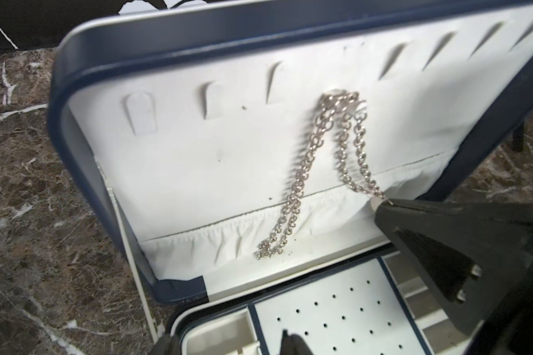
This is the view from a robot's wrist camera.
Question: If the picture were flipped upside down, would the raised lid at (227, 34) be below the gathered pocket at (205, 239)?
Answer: yes

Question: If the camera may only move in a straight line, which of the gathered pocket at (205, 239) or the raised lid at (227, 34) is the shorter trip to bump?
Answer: the raised lid

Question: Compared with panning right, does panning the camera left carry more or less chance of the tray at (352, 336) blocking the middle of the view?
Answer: less

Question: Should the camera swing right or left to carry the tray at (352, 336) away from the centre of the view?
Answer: left

